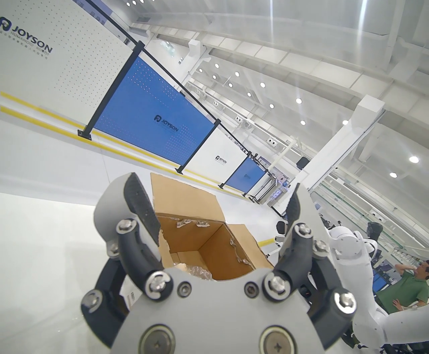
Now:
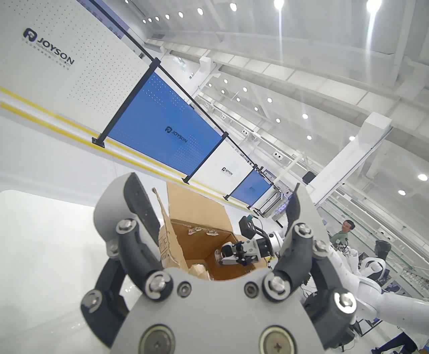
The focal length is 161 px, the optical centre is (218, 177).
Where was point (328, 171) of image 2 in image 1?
[322, 156]
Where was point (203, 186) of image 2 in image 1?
[197, 176]
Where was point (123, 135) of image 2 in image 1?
[110, 126]
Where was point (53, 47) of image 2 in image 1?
[29, 36]
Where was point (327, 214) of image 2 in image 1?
[321, 197]
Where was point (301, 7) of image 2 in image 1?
out of view
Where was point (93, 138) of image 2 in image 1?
[79, 131]
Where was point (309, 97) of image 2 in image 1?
[302, 81]
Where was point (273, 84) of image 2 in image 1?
[265, 68]
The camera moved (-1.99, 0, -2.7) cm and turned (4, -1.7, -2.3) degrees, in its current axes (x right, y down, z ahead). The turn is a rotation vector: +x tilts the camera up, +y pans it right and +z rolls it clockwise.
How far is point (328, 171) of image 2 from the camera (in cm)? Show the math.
Same point in image 1: (322, 156)
Lens distortion: small
With the camera's turn undone = (322, 156) rotated by (-4, 1.7, 2.3) degrees = (329, 171)
Shift in x = 329 - 328 = 1 px, too small to triangulate
Estimated depth ~ 634.4 cm
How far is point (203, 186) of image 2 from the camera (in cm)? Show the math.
Same point in image 1: (197, 176)
Lens distortion: small
With the camera's turn undone = (197, 176) rotated by (-4, 1.7, 2.3) degrees = (202, 186)
Shift in x = 202 - 203 = -1 px, too small to triangulate
Estimated depth ~ 334.9 cm
